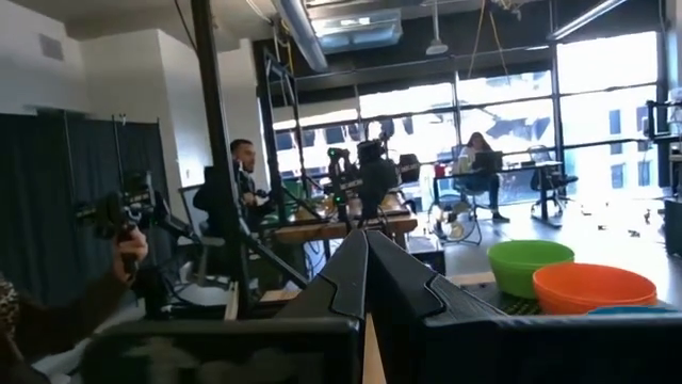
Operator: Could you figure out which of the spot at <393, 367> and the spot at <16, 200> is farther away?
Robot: the spot at <16, 200>
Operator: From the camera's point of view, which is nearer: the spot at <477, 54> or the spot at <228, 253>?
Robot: the spot at <228, 253>
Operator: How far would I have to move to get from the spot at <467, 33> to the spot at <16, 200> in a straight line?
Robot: 499 cm
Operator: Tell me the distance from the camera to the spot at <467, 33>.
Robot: 456 cm
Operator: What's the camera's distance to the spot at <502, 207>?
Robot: 482 cm
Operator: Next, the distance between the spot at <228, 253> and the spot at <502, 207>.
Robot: 472 cm
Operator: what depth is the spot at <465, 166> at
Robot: 431 cm
